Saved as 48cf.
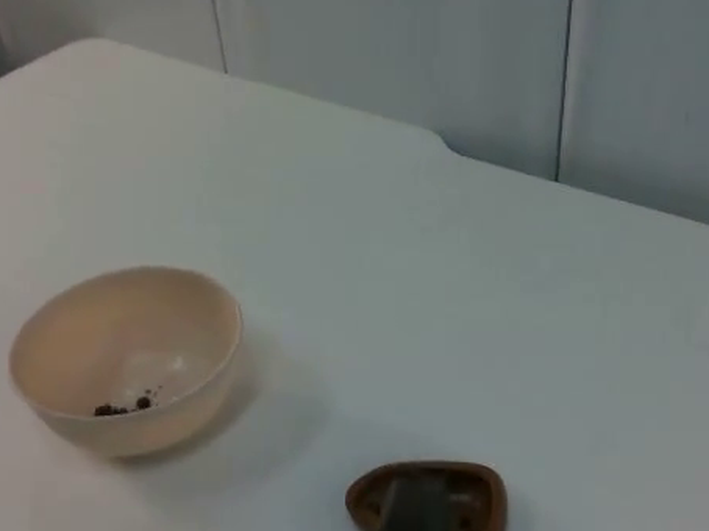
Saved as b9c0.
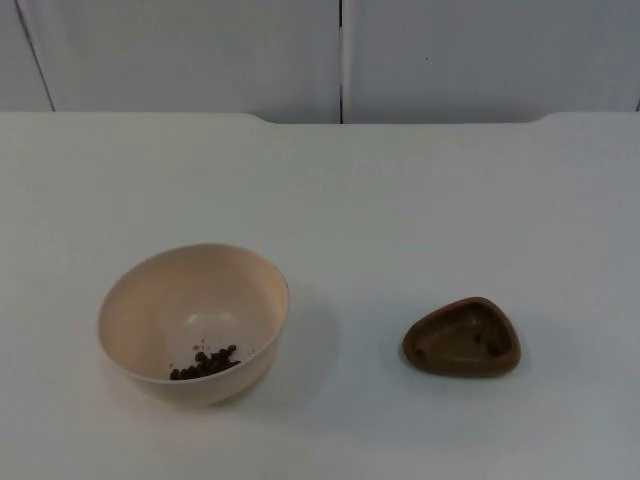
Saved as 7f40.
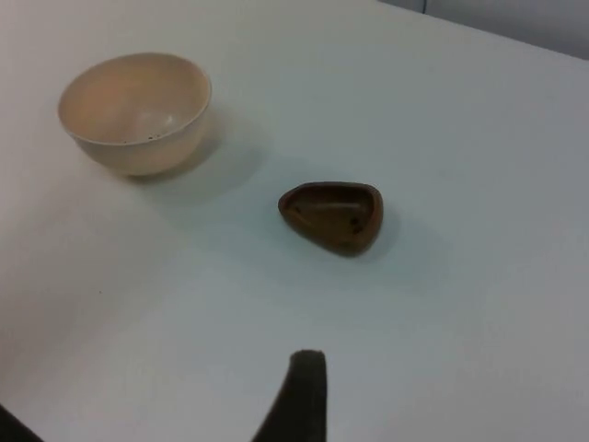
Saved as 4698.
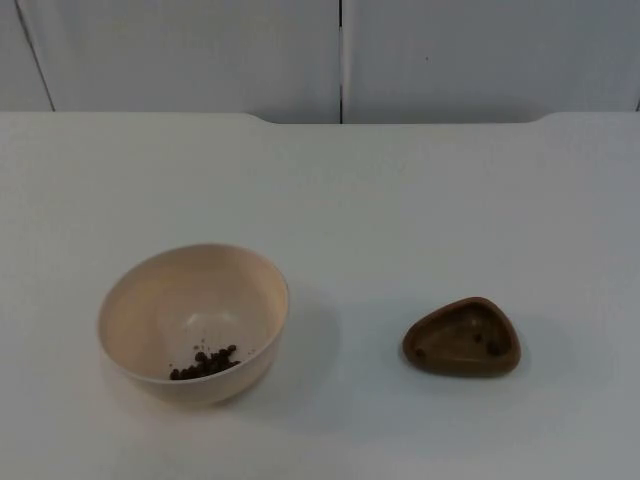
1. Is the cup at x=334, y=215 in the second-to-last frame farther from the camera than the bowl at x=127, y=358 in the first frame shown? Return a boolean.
False
